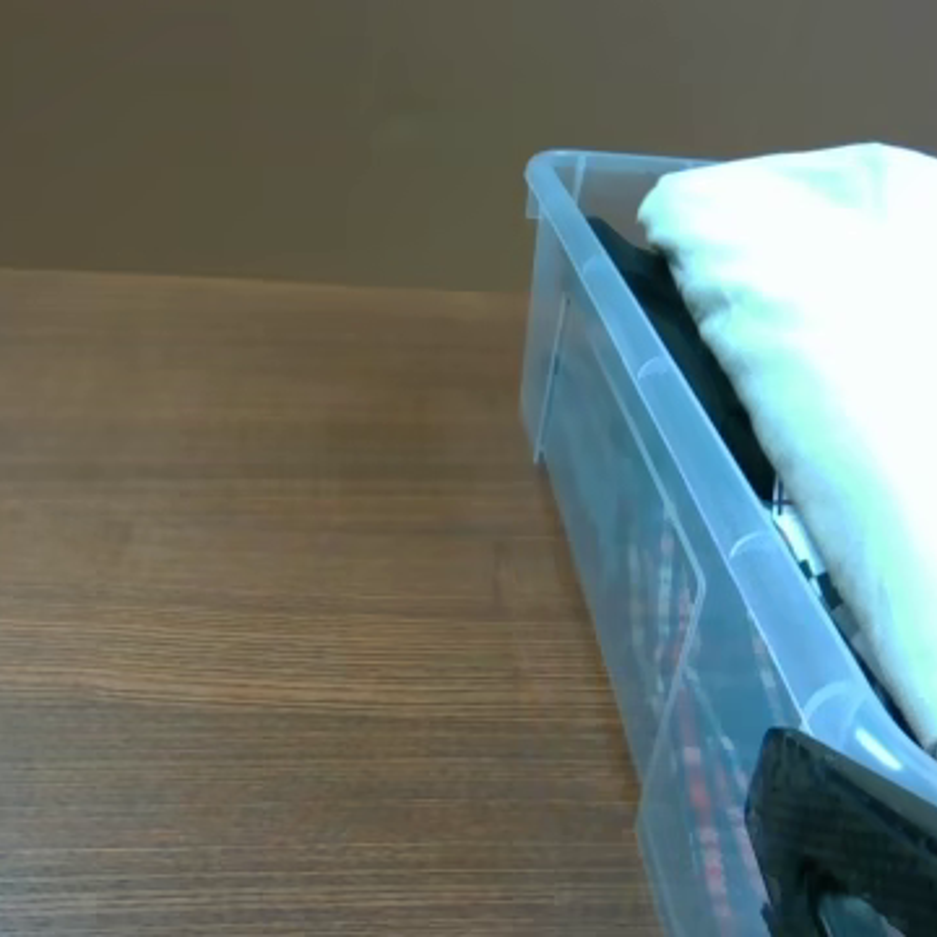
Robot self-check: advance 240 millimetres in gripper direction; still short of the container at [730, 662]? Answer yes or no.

no

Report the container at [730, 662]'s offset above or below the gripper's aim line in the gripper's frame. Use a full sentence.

The gripper's vertical error to the container at [730, 662], expressed in its own frame, is 65 millimetres down.

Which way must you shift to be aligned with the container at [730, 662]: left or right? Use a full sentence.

With respect to the fingers, the container at [730, 662] is located on the right.

